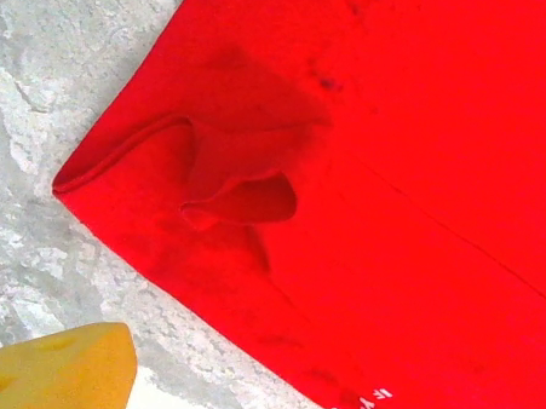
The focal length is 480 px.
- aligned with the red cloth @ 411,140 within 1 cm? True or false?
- false
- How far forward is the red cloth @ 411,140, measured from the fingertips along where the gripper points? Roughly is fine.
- 6 in
